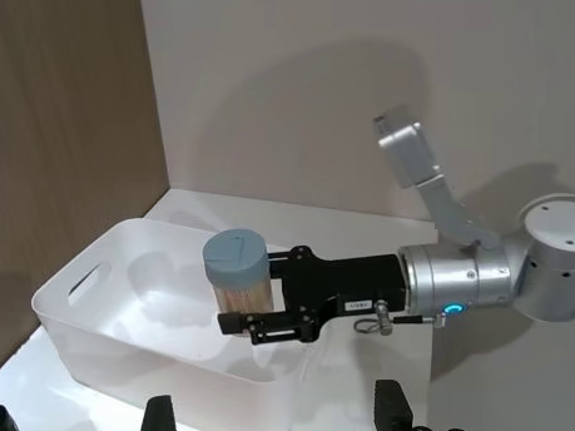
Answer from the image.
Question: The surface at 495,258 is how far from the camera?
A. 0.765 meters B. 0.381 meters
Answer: B

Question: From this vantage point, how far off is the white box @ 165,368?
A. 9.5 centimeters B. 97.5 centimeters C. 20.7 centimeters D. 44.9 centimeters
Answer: D

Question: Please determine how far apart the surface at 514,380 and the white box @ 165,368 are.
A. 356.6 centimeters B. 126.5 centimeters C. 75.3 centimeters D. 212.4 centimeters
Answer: C

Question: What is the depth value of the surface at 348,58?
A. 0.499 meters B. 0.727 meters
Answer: B

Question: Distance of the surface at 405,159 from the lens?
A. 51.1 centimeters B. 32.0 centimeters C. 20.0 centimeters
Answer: B

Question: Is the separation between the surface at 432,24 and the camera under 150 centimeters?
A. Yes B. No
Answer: A

